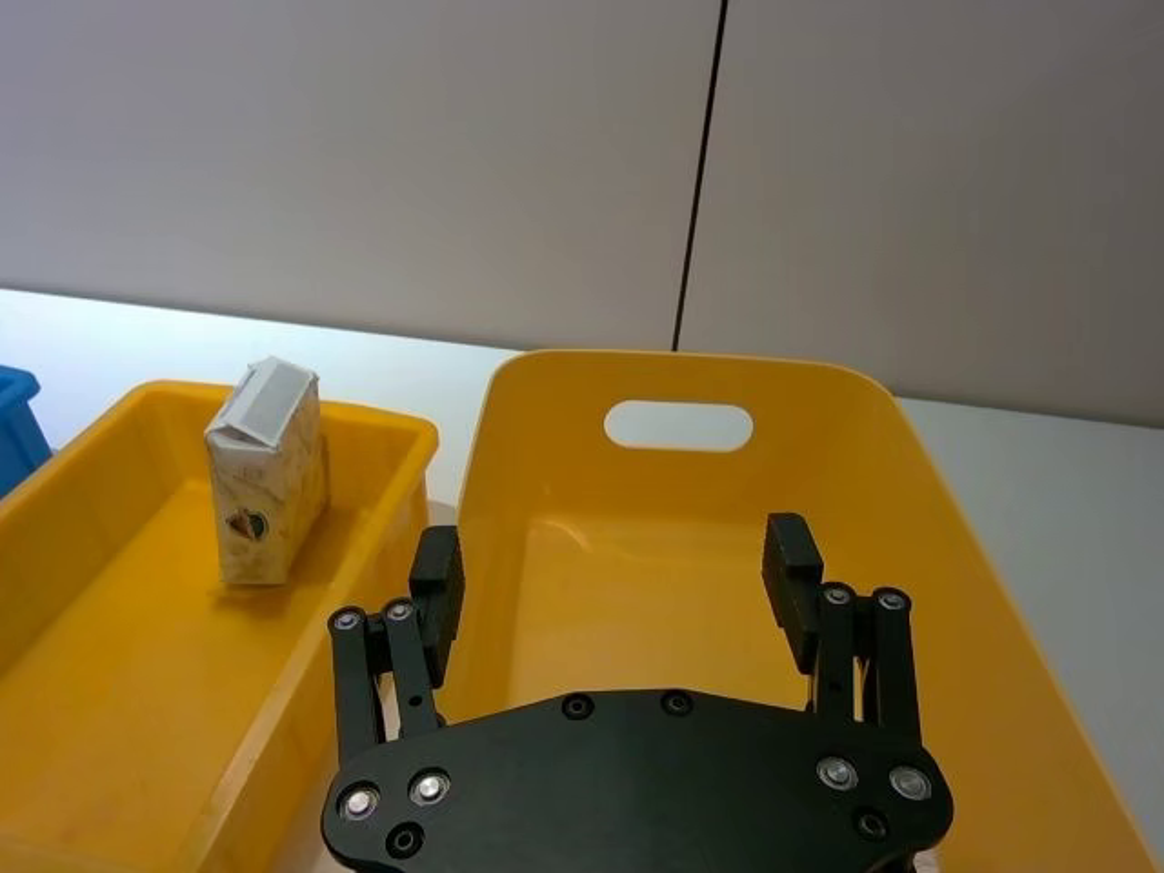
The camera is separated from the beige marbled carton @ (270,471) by 0.313 m.
